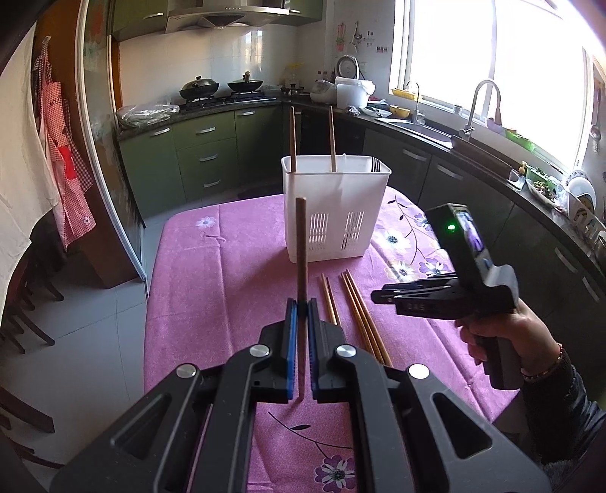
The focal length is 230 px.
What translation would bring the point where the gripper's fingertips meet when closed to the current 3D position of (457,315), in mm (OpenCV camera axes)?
(148, 28, 46)

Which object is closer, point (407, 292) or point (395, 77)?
point (407, 292)

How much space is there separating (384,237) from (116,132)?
1.723 m

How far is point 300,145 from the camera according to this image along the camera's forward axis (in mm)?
1622

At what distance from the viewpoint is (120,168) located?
120.5 cm

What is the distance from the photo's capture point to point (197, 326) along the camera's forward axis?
0.282m

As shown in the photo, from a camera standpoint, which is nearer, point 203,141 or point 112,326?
point 112,326

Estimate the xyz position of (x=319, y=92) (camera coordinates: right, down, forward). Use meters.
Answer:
(0.132, -1.088, 1.362)

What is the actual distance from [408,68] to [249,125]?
1.319 m

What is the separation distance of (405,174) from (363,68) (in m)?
1.175

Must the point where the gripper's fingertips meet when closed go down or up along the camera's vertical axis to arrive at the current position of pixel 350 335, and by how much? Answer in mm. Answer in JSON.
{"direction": "down", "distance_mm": 78}

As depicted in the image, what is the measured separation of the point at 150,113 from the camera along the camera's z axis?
3.829 feet

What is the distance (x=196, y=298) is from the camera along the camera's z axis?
31.6cm

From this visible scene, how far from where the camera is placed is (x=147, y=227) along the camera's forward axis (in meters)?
1.594

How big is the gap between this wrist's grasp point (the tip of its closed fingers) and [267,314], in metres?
0.187

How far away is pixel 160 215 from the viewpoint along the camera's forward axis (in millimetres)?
1635

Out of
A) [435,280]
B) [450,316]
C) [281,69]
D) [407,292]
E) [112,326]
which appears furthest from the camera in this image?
[281,69]

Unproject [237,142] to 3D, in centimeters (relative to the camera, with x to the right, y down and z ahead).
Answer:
(-49.0, -82.3, 162.9)

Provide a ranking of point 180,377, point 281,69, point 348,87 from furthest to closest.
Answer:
point 281,69 → point 348,87 → point 180,377

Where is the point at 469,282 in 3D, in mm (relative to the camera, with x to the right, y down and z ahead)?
(159, 32, 175)

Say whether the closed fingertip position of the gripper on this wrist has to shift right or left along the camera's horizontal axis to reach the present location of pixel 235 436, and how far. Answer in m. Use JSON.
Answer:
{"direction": "left", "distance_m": 0.016}

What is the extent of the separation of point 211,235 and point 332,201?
0.811ft

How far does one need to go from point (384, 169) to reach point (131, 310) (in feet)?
4.561

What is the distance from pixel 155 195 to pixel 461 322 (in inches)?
74.72

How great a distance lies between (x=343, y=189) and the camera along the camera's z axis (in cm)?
29.2

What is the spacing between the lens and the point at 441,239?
0.193m

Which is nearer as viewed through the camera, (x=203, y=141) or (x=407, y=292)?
(x=407, y=292)
